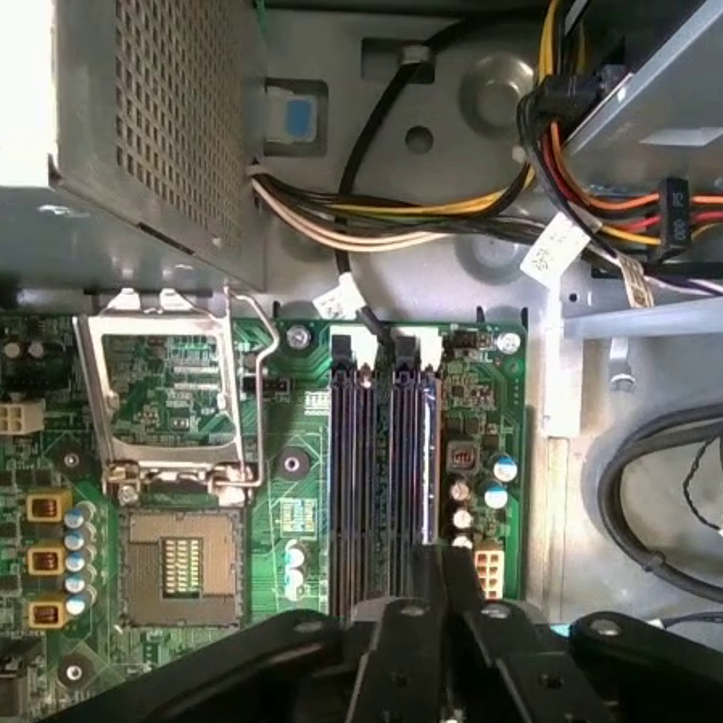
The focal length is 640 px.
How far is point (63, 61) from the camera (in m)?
0.074
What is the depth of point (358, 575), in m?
0.217
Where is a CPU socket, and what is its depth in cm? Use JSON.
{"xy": [179, 562], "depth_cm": 21.8}
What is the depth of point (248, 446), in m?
0.215
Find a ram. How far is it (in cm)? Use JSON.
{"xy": [432, 466], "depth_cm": 20.1}
